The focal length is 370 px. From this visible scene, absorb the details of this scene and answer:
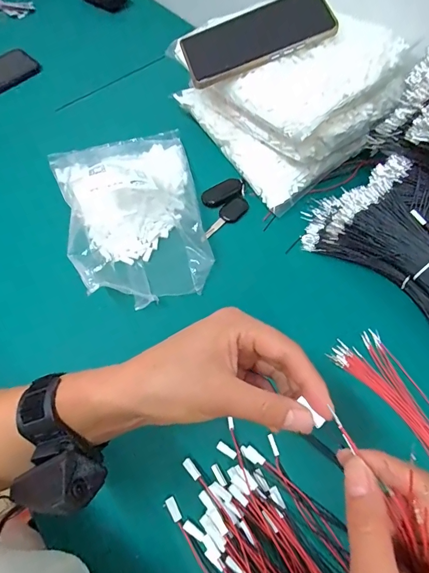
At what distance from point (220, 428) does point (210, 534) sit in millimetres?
86

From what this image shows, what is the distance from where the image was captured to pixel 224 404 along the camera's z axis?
21.0 centimetres

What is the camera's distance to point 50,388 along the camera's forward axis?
0.814 ft

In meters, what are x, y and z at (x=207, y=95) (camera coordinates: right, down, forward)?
(-0.010, -0.268, 0.519)

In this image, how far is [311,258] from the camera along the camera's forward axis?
46.6 centimetres

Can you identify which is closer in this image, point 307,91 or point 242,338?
point 242,338

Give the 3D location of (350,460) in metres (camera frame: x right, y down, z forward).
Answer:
(0.073, 0.093, 0.197)

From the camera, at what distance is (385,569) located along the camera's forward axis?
6.42 inches

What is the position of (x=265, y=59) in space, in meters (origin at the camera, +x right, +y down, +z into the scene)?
(0.057, -0.255, 0.415)

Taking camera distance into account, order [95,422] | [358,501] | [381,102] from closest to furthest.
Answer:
[358,501] < [95,422] < [381,102]

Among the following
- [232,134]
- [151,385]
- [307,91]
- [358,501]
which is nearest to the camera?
[358,501]

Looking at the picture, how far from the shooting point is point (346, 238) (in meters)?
0.419

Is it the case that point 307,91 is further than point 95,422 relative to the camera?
Yes

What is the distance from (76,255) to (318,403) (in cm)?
28.7

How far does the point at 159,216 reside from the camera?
0.474 meters

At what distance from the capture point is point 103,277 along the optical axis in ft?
1.262

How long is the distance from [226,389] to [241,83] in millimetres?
364

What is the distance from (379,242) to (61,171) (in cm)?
40.9

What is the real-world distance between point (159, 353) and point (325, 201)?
31.2cm

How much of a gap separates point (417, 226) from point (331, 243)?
90 millimetres

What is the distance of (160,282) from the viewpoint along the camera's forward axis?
46.5 cm

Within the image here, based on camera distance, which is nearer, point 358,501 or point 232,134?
point 358,501

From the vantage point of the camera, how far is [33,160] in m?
0.837
